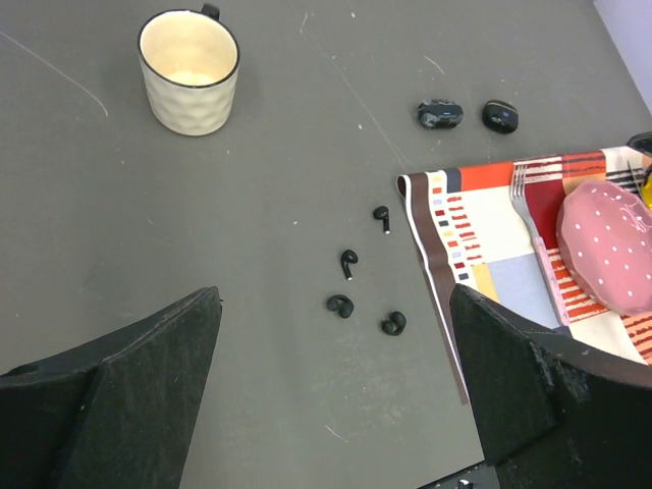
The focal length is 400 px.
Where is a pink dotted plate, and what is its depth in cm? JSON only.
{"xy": [603, 221], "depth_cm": 56.3}
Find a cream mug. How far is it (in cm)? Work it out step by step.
Position in the image: (188, 51)
Endpoints: (144, 79), (238, 64)
Size in pixels = √((238 - 144)² + (79 - 64)²) = 95 px
Real size ≈ 8.6 cm
Depth = focal length · real size / size in pixels = 400 · 8.6 / 95 = 36.2 cm
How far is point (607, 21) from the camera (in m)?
0.797
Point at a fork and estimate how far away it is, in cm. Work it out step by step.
Position in the image: (517, 188)
Endpoints: (513, 168), (557, 318)
Size in pixels = √((557 - 513)² + (318 - 168)²) = 156 px
Real size ≈ 20.4 cm
Depth = focal length · real size / size in pixels = 400 · 20.4 / 156 = 52.3 cm
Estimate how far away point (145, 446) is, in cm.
9.3
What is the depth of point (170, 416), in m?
0.107
